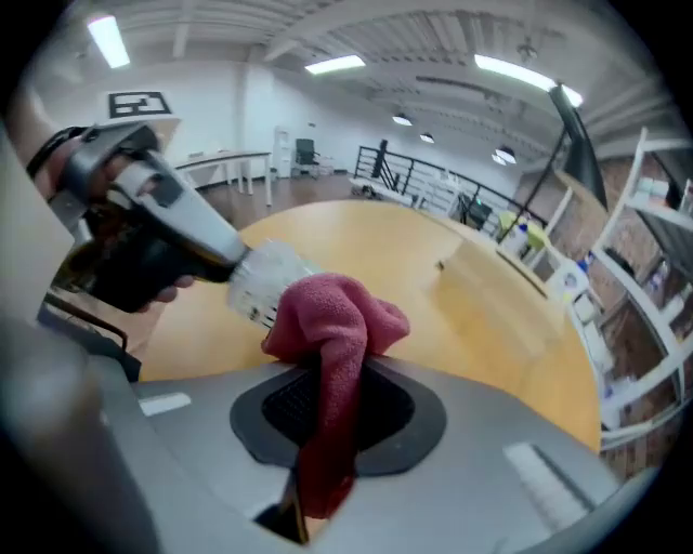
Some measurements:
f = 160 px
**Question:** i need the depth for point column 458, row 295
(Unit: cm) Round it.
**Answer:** 24

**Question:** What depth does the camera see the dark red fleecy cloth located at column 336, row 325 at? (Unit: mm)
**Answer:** 90

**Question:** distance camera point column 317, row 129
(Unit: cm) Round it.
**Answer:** 334

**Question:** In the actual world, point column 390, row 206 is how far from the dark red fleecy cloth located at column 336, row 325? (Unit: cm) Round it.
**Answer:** 56

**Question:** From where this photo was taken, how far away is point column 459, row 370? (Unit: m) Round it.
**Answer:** 0.15

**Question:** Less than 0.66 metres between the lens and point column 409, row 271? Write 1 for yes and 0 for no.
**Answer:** 1

